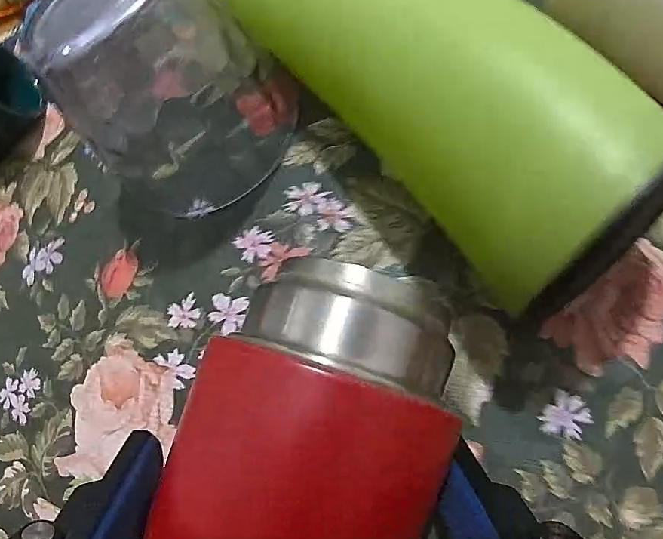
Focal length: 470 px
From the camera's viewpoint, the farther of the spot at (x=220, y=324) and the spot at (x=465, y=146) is the spot at (x=220, y=324).
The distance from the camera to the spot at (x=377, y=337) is 8.7 cm.
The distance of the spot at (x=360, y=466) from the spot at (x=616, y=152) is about 7.5 cm.
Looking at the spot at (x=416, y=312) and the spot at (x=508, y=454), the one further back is the spot at (x=508, y=454).
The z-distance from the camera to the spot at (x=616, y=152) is 7.4 cm.
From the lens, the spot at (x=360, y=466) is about 7.8 cm away.
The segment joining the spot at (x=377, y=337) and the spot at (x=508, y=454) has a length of 6.1 cm.
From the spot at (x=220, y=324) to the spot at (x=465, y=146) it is 9.4 cm.
